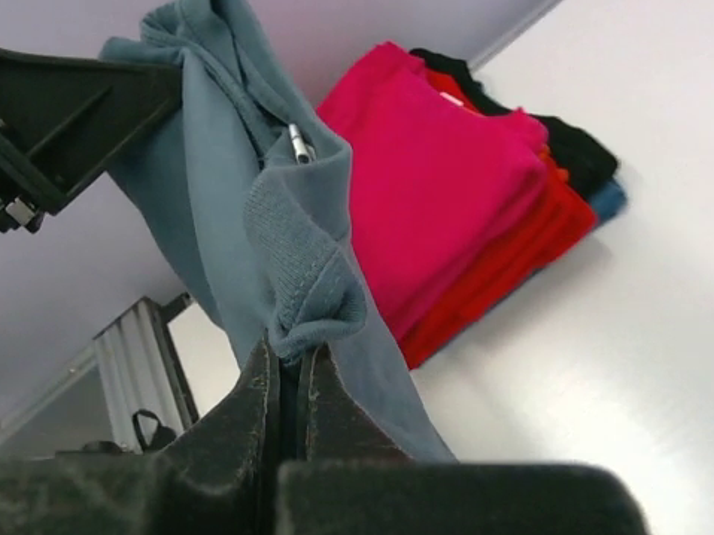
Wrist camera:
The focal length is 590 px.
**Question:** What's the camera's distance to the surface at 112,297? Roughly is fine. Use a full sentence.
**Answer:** The surface at 112,297 lies at roughly 29 inches from the camera.

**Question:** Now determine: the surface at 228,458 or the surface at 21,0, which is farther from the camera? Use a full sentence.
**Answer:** Measured from the camera, the farther of the surface at 228,458 and the surface at 21,0 is the surface at 21,0.

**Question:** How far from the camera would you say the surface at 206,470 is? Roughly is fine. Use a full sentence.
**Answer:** The camera is separated from the surface at 206,470 by 3 inches.

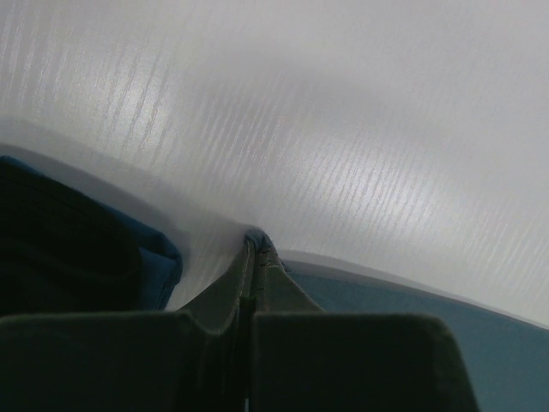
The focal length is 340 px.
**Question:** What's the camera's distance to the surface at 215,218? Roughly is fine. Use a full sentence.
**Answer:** The surface at 215,218 lies at roughly 6 inches from the camera.

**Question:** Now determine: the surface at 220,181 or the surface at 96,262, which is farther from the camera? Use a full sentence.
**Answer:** Measured from the camera, the farther of the surface at 220,181 and the surface at 96,262 is the surface at 220,181.

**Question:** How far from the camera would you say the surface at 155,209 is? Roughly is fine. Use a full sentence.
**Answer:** The camera is separated from the surface at 155,209 by 6 inches.

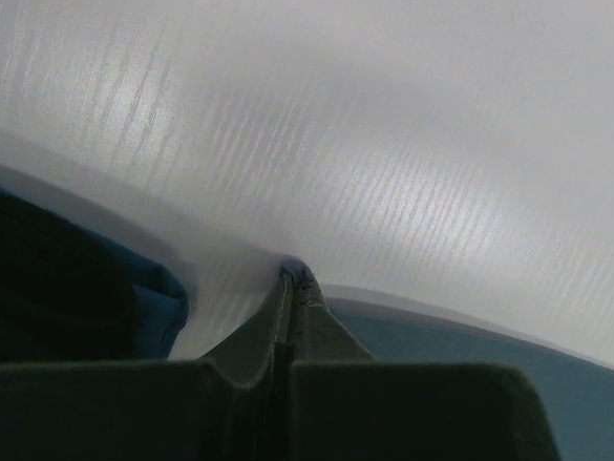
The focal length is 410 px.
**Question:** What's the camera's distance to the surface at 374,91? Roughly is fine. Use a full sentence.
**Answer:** The surface at 374,91 lies at roughly 6 inches from the camera.

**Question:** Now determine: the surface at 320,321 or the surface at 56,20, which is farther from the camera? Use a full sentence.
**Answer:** Measured from the camera, the farther of the surface at 320,321 and the surface at 56,20 is the surface at 56,20.

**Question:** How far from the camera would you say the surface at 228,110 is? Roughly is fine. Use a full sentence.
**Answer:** The camera is separated from the surface at 228,110 by 5 inches.

